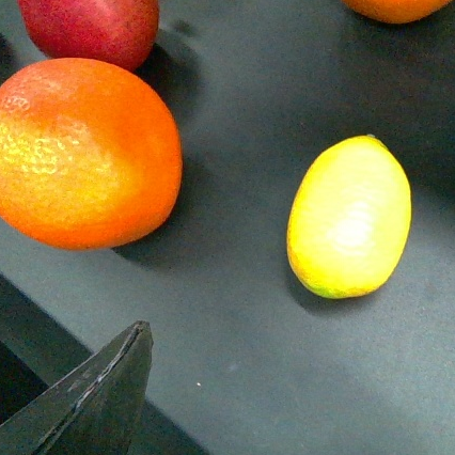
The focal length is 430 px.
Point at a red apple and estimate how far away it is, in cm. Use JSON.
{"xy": [89, 17], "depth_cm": 23.3}
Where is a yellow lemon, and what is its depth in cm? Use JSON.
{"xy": [349, 219], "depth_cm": 18.0}
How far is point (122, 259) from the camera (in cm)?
24.3
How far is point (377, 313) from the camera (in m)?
0.214
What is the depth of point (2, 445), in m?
0.062
